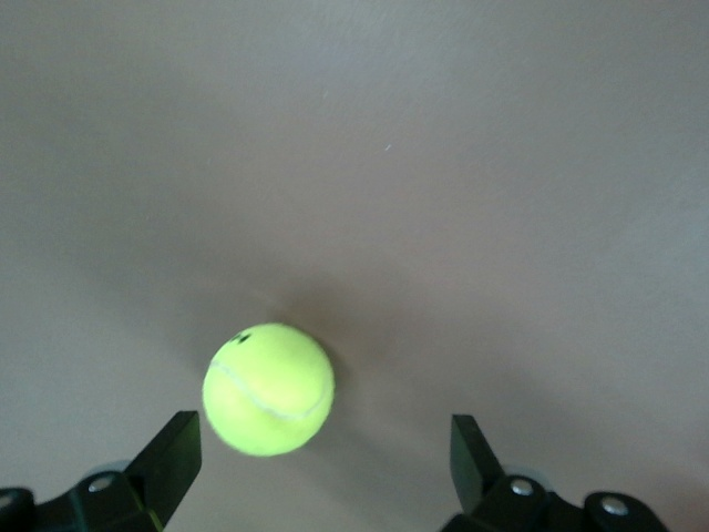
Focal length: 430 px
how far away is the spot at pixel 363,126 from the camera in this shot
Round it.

Approximately 22cm.

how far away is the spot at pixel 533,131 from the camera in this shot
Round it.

Approximately 21cm.

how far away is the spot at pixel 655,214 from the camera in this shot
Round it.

Approximately 21cm.

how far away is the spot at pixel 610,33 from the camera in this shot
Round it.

Approximately 20cm.

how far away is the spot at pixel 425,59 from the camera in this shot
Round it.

Approximately 21cm.

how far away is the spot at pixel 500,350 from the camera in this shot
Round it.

Approximately 24cm.

